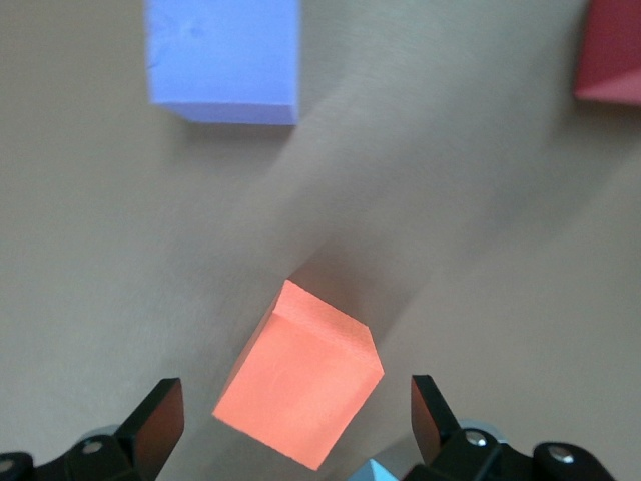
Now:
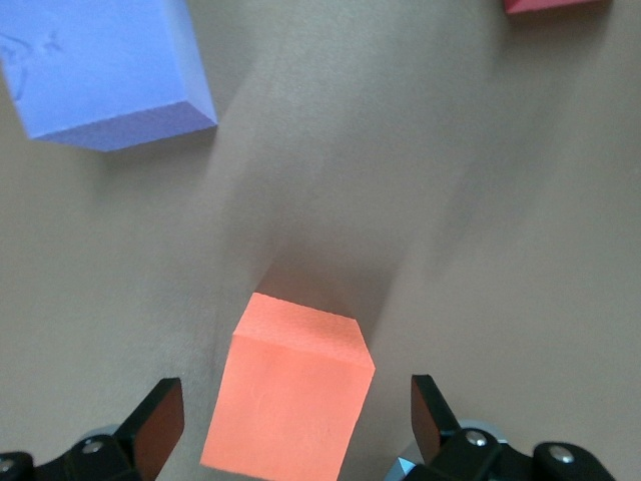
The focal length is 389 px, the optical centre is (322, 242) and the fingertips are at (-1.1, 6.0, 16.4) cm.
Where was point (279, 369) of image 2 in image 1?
[302, 352]
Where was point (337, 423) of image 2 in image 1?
[338, 411]
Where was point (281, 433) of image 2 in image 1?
[289, 407]
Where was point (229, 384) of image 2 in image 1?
[256, 353]
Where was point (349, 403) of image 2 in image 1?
[353, 397]
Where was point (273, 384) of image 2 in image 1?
[294, 363]
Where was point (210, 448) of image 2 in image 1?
[224, 404]
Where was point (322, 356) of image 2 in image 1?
[341, 351]
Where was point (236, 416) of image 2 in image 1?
[254, 383]
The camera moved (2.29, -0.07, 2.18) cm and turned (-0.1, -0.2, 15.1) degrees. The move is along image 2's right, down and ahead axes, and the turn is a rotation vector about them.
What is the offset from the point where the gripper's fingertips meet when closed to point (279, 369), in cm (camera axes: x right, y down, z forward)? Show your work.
In image 1: (302, 352)
Lens distortion: small
Without the rotation = (302, 352) rotated by (0.1, 0.2, -15.1) degrees = (333, 353)
Disparity in x = 333 - 279 = 54 px
Pixels from centre = 333 - 322 = 11 px
Depth = (focal length * move right - pixels from centre * move ahead) / disparity = (389 * 2.29 - 11 * 2.18) / 54 = (890.81 - 23.98) / 54 = 866.83 / 54 = 16.1 cm
Right of the camera = (x - centre x) * depth / focal length = (279 - 322) * 16.1 / 389 = -1.8 cm
Down from the camera = (y - centre y) * depth / focal length = (369 - 242) * 16.1 / 389 = 5.3 cm
Offset = (right, down, depth) - fingertips = (-1.8, 5.3, 16.1) - (-1.1, 6.0, 16.4) = (-0.7, -0.7, -0.3) cm
Between the fingers? yes
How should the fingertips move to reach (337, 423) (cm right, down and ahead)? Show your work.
In image 1: (338, 411)
Lens distortion: small
Without the rotation = (338, 411) rotated by (0.1, 0.2, -15.1) degrees = (383, 400)
Disparity in x = 383 - 337 = 46 px
Pixels from centre = 383 - 322 = 61 px
Depth = (focal length * move right - pixels from centre * move ahead) / disparity = (389 * 2.29 - 61 * 2.18) / 46 = (890.81 - 132.98) / 46 = 757.83 / 46 = 16.5 cm
Right of the camera = (x - centre x) * depth / focal length = (337 - 322) * 16.5 / 389 = 0.6 cm
Down from the camera = (y - centre y) * depth / focal length = (423 - 242) * 16.5 / 389 = 7.7 cm
Offset = (right, down, depth) - fingertips = (0.6, 7.7, 16.5) - (-1.1, 6.0, 16.4) = (1.7, 1.7, 0.1) cm
Between the fingers? maybe
